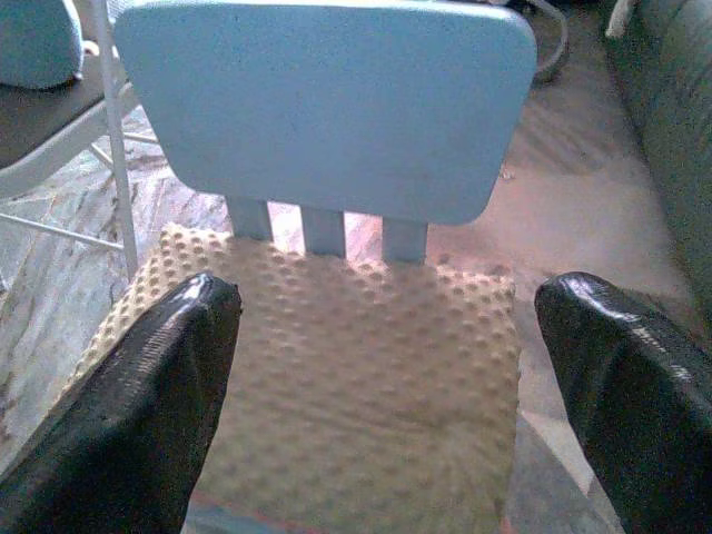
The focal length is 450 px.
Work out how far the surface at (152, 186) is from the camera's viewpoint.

about 1.153 m

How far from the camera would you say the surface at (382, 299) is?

about 0.427 m

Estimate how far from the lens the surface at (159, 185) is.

about 1.153 m

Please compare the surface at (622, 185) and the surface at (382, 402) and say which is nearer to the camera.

the surface at (382, 402)

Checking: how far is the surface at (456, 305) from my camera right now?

about 0.419 m

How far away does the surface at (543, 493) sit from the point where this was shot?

about 0.682 m

